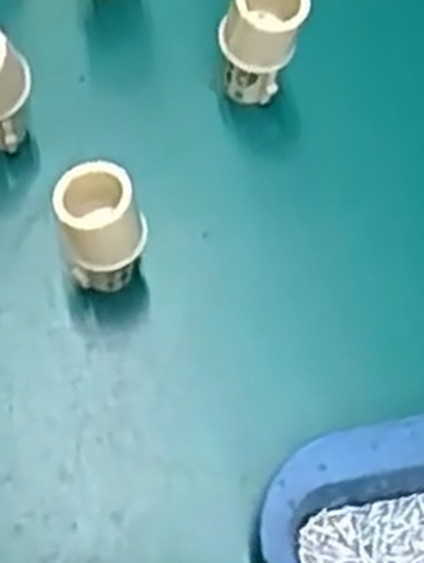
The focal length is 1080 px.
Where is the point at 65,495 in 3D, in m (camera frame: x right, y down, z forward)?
(-0.037, 0.055, 0.271)

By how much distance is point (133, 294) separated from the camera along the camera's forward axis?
29.3cm

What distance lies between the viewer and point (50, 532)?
26.5 centimetres

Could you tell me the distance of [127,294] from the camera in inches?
11.52

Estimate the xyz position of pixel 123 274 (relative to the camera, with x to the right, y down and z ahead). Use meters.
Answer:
(-0.023, -0.002, 0.287)

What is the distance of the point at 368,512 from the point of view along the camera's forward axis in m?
0.268

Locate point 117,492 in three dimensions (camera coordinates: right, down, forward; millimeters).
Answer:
(-24, 54, 272)

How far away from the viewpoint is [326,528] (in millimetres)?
264

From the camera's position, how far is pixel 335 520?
0.265 meters

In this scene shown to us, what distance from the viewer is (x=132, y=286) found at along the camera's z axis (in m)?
0.292

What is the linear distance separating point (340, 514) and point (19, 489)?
0.081 m

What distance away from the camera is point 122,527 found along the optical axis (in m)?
0.268

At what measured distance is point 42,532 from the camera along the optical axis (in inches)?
10.42
